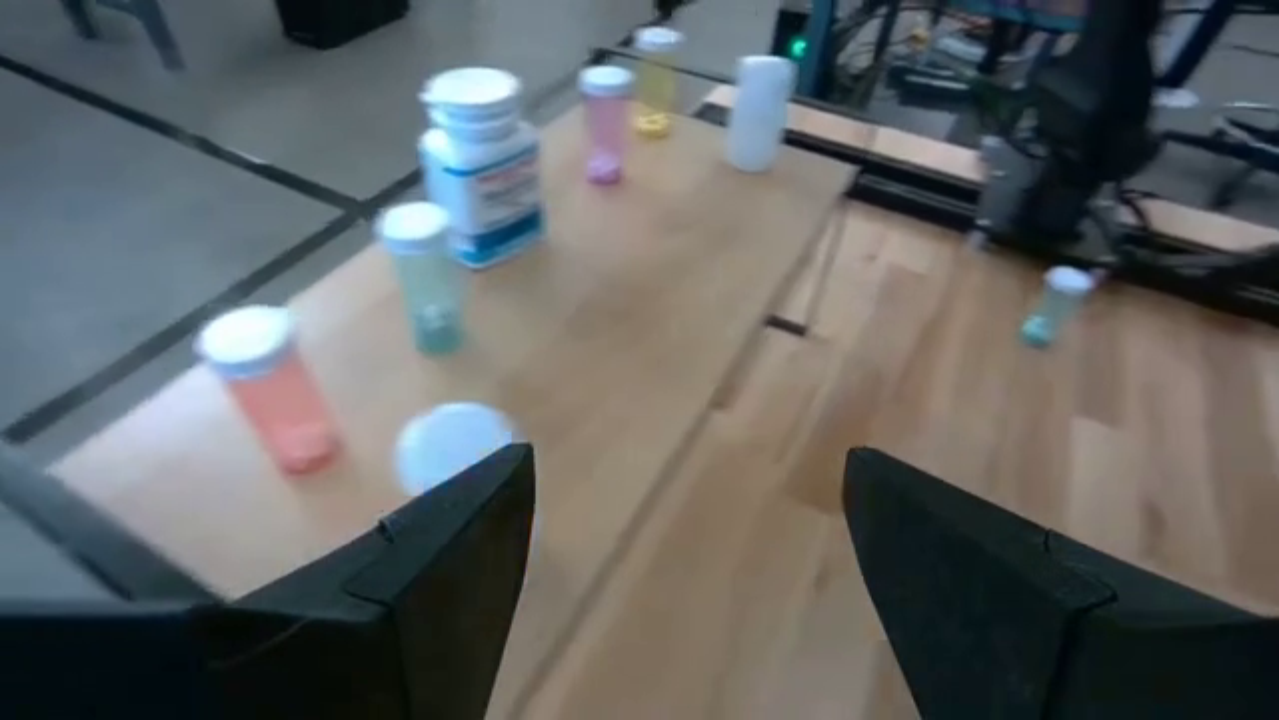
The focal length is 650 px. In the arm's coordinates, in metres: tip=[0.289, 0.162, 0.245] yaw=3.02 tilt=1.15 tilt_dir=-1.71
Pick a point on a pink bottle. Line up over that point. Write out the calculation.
Pink bottle: pixel (246, 347)
Spot straight below the gripper: below the image
Offset right in the image: about -0.132 m
Offset up in the image: about 0.082 m
Image right, in the arm's axes = (cos(yaw), sin(yaw)) = (cos(3.02), sin(3.02)) = (-0.993, 0.121)
Image up, in the arm's axes = (-sin(yaw), cos(yaw)) = (-0.121, -0.993)
Move = offset right * image right + offset up * image up = -0.132 * (-0.993, 0.121) + 0.082 * (-0.121, -0.993) = (0.121, -0.097) m
New position = tip + move = (0.289, 0.162) + (0.121, -0.097) = (0.410, 0.065) m
Length of the move = sqrt(0.121^2 + (-0.097)^2) = 0.155 m
Already lined up (within 0.02 m)? 0.155 >= 0.02, so no
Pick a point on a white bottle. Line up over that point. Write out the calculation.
White bottle: pixel (766, 73)
Spot straight below the gripper: below the image
Offset right in the image: about 0.059 m
Offset up in the image: about 0.305 m
Image right, in the arm's axes = (cos(yaw), sin(yaw)) = (cos(3.02), sin(3.02)) = (-0.993, 0.121)
Image up, in the arm's axes = (-sin(yaw), cos(yaw)) = (-0.121, -0.993)
Move = offset right * image right + offset up * image up = 0.059 * (-0.993, 0.121) + 0.305 * (-0.121, -0.993) = (-0.095, -0.296) m
New position = tip + move = (0.289, 0.162) + (-0.095, -0.296) = (0.194, -0.134) m
Length of the move = sqrt((-0.095)^2 + (-0.296)^2) = 0.311 m
Already lined up (within 0.02 m)? 0.311 >= 0.02, so no
